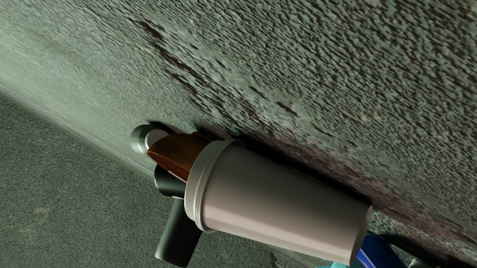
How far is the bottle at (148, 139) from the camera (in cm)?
108.8
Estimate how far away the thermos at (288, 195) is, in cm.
77.6
